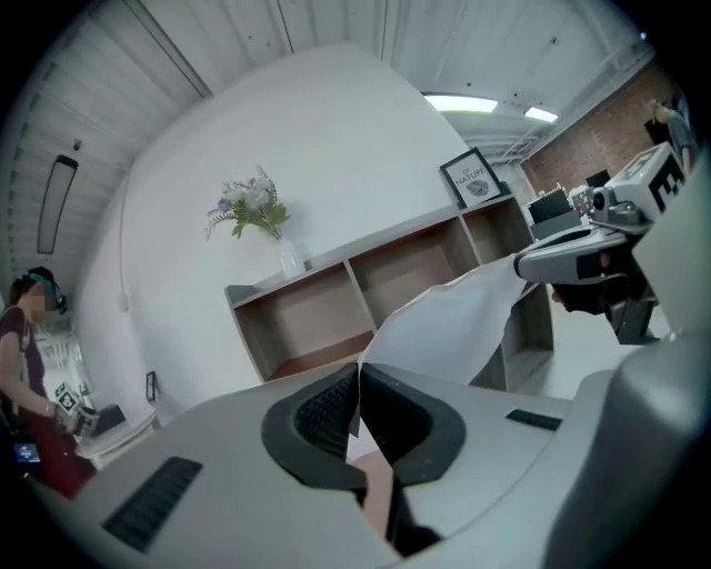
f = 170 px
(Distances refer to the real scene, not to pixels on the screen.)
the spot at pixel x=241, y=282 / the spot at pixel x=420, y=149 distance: 81 centimeters
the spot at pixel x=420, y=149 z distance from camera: 52 centimeters
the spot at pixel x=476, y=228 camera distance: 50 centimeters
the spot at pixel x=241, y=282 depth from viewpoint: 51 centimeters
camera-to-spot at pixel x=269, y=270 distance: 51 centimeters
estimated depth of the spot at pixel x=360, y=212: 51 centimeters
